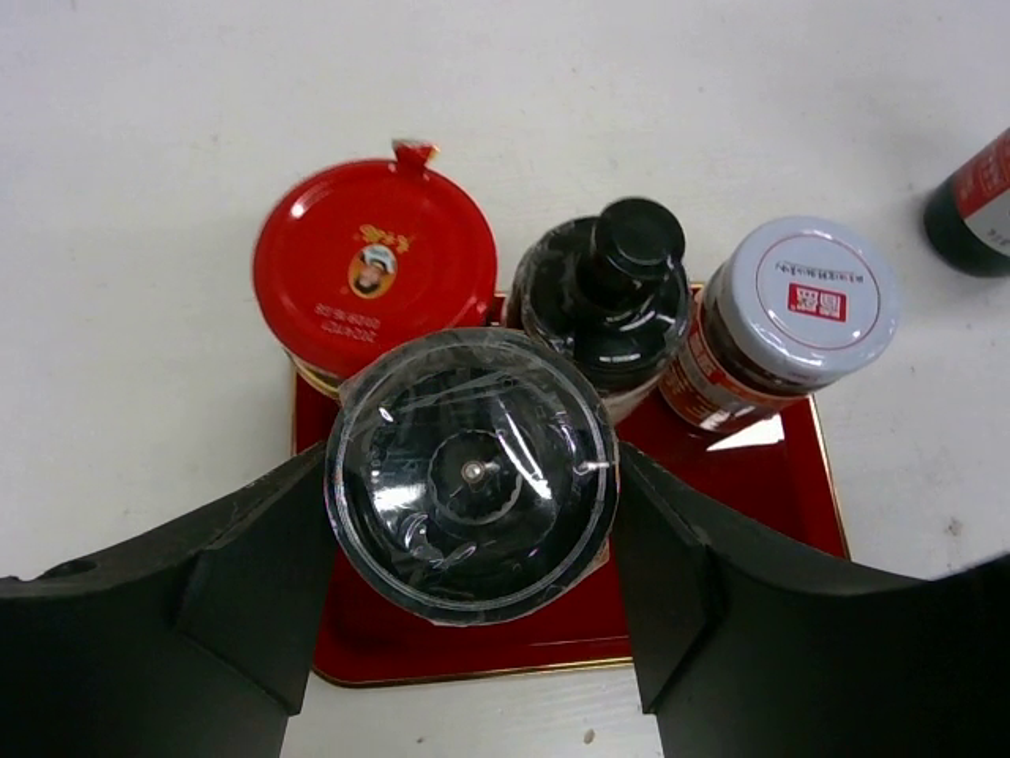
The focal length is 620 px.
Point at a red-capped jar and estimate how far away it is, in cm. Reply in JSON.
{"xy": [373, 259], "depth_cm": 16.3}
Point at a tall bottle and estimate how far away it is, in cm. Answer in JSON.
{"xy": [602, 292], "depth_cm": 17.4}
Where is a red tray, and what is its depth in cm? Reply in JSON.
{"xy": [774, 477], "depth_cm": 29.2}
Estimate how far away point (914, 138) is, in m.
0.359
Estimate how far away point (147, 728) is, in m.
0.069
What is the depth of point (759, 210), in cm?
33.8
